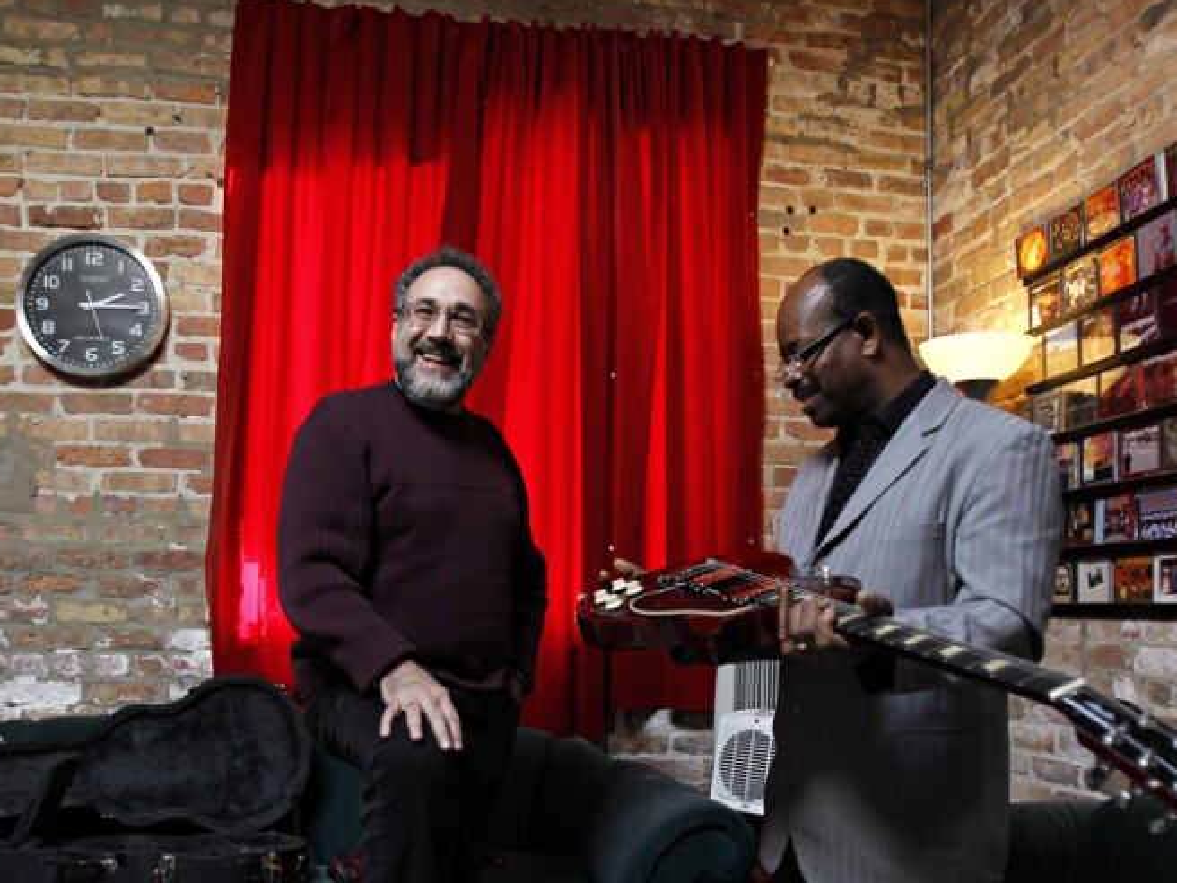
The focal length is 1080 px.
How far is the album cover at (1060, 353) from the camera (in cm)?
287.3
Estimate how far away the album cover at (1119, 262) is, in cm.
264.3
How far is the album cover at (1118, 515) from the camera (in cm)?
263.8
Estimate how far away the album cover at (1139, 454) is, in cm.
254.9
